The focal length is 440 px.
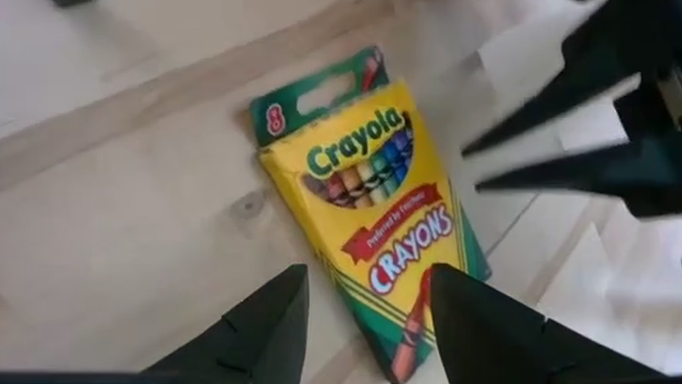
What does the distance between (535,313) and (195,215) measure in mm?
95

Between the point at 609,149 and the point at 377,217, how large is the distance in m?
0.081

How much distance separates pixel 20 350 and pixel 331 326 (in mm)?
90

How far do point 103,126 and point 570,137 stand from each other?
0.266 m

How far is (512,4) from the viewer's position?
25.8 centimetres

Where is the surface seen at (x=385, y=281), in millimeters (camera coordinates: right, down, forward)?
(16, 33, 158)

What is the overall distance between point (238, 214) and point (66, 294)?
0.051 m

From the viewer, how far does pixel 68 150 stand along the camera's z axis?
113 mm

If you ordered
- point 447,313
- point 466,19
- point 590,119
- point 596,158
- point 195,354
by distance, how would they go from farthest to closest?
point 590,119
point 466,19
point 596,158
point 447,313
point 195,354

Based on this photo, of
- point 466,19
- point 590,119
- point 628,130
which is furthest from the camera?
point 590,119

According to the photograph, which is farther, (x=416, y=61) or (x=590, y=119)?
(x=590, y=119)

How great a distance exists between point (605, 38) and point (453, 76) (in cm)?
7.4

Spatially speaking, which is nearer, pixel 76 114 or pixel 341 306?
pixel 76 114

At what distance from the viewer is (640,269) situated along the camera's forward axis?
31.6 cm

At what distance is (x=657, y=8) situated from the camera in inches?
5.52

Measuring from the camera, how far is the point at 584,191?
0.525 feet

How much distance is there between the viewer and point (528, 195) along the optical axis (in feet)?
0.789

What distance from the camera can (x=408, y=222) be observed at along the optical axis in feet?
0.552

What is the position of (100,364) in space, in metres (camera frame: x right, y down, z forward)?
(-0.062, 0.045, 0.110)

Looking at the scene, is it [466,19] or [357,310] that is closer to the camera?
[357,310]

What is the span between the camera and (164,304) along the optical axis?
0.121 metres

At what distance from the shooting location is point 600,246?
28.4 centimetres

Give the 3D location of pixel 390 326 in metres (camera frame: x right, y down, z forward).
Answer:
(0.018, 0.048, 0.157)
